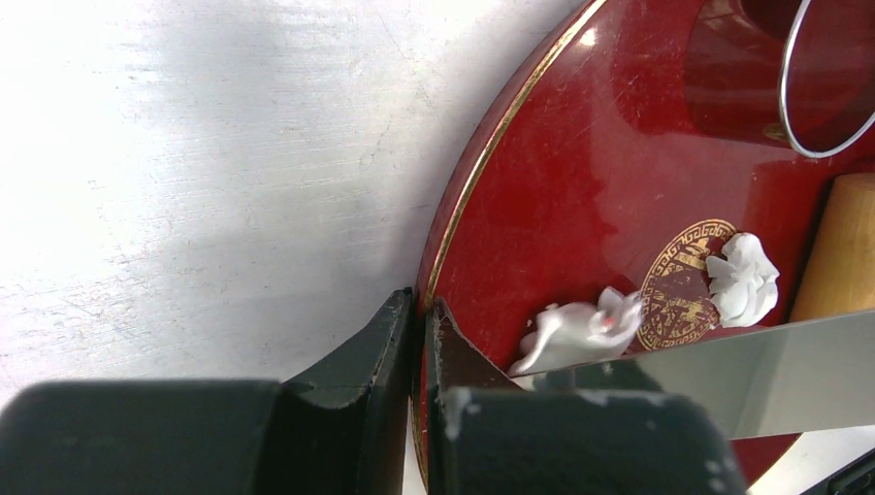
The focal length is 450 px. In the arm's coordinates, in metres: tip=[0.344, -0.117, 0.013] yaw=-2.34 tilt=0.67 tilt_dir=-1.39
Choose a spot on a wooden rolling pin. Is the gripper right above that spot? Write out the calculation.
Wooden rolling pin: at (837, 289)
Where the gripper would land: (416, 300)
Gap right in the image ~ 0.212 m
Gap up in the image ~ -0.024 m (measured parallel to the ground, though from here the point appears above the landing spot)
Image right, in the arm's axes = (cos(yaw), sin(yaw)) = (cos(-2.34), sin(-2.34)) = (-0.696, -0.718)
Image up, in the arm's axes = (-sin(yaw), cos(yaw)) = (0.718, -0.696)
Move = gap right * image right + gap up * image up = 0.212 * (-0.696, -0.718) + (-0.024) * (0.718, -0.696) = (-0.165, -0.136) m
Target = tip + move = (0.344, -0.117) + (-0.165, -0.136) = (0.179, -0.253) m
Distance to move = sqrt((-0.165)**2 + (-0.136)**2) = 0.214 m
Lined up (within 0.02 m)? 0.214 >= 0.02, so no
